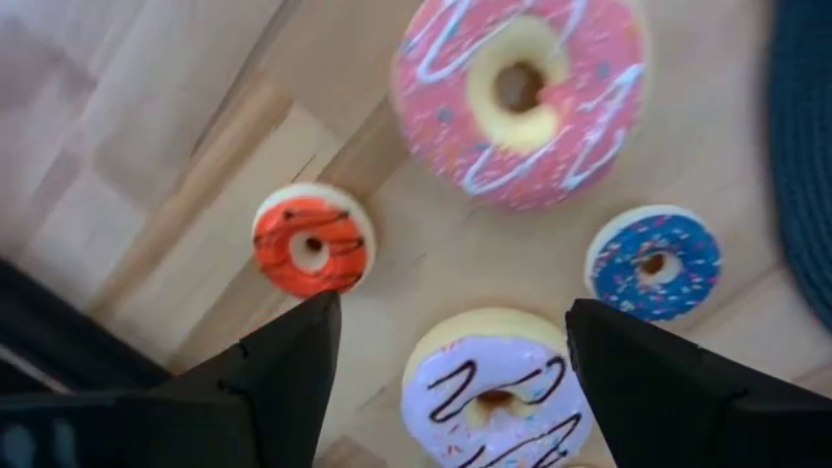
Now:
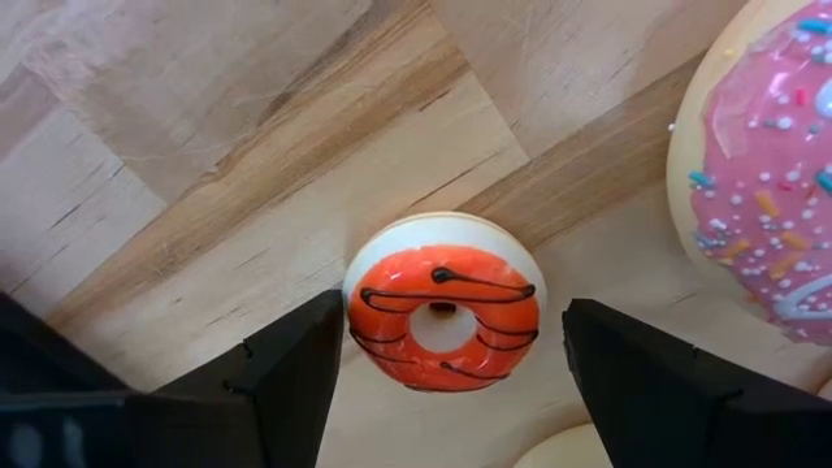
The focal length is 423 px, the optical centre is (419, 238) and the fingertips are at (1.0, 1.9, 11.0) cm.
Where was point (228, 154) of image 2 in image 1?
[178, 177]
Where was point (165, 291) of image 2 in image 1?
[158, 275]
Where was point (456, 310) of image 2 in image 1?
[322, 242]
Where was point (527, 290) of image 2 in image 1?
[346, 214]
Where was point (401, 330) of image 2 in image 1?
[281, 257]
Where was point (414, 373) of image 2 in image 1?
[299, 284]
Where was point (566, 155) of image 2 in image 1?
[362, 138]
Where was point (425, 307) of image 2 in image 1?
[300, 242]
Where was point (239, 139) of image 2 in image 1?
[182, 168]
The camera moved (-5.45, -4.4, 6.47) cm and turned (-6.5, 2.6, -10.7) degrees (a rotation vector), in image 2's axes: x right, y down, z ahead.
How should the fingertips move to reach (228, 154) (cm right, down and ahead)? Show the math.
Match in image 1: (178, 177)
Lens distortion: small
With the camera's turn undone = (178, 177) rotated by (6.5, -2.6, 10.7) degrees = (165, 76)
Parallax in y = 76 − 154 = -78 px
Pixels from centre = 76 − 238 = -162 px
Depth = (focal length × move down − pixels from centre × move ahead) / parallax = (423 × (-4.4) − (-162) × 6.47) / (-78) = (-1861.2 − (-1048.14)) / (-78) = -813.06 / (-78) = 10.4 cm
Right of the camera = (x − centre x) × depth / focal length = (228 − 419) × 10.4 / 423 = -4.7 cm
Down from the camera = (y − centre y) × depth / focal length = (154 − 238) × 10.4 / 423 = -2.1 cm
From the fingertips = (right, down, depth) − fingertips = (-4.7, -2.1, 10.4) − (1.0, 1.9, 11.0) = (-5.7, -4.0, -0.6) cm
If I closed now, would that point be between the fingertips? no
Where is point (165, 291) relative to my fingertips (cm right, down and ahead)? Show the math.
Match in image 1: (158, 275)
Lens distortion: small
With the camera's turn undone = (158, 275) rotated by (6.5, -2.6, 10.7) degrees = (132, 175)
Parallax in y = 175 − 291 = -116 px
Pixels from centre = 175 − 238 = -63 px
Depth = (focal length × move down − pixels from centre × move ahead) / parallax = (423 × (-4.4) − (-63) × 6.47) / (-116) = (-1861.2 − (-407.61)) / (-116) = -1453.59 / (-116) = 12.5 cm
Right of the camera = (x − centre x) × depth / focal length = (165 − 419) × 12.5 / 423 = -7.5 cm
Down from the camera = (y − centre y) × depth / focal length = (291 − 238) × 12.5 / 423 = 1.6 cm
From the fingertips = (right, down, depth) − fingertips = (-7.5, 1.6, 12.5) − (1.0, 1.9, 11.0) = (-8.5, -0.3, 1.5) cm
If I closed now, would that point be between the fingertips? no
